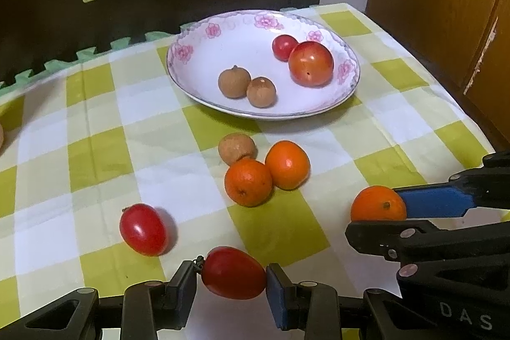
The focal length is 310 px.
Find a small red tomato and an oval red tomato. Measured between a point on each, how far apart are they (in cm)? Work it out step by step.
Small red tomato: at (142, 228), depth ~ 18.7 cm
Oval red tomato: at (311, 59), depth ~ 25.6 cm
Offset in the image plane ~ 19.3 cm
Depth offset = 25.6 - 18.7 = 6.9 cm
Distance = sqrt(offset in the image plane**2 + depth offset**2) = sqrt(19.3**2 + 6.9**2) = 20.5 cm
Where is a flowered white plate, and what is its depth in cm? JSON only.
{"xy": [218, 42], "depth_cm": 31.4}
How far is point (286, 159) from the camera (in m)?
0.216
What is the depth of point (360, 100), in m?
0.287
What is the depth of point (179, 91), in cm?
29.2
